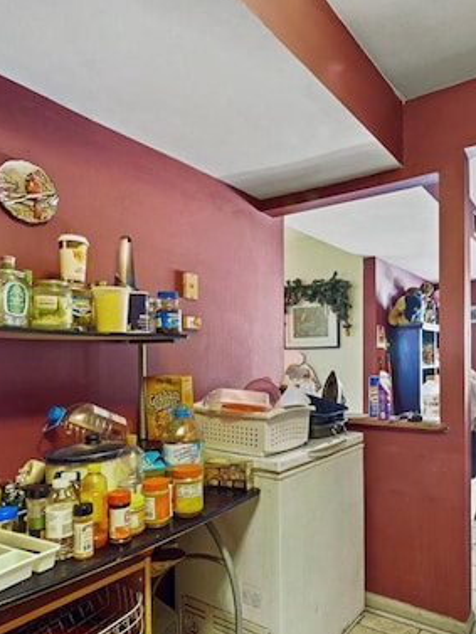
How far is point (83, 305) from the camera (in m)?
1.380
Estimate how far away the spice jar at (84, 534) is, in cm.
109.0
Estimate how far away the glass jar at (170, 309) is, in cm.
161.9
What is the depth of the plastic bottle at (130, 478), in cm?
133.1
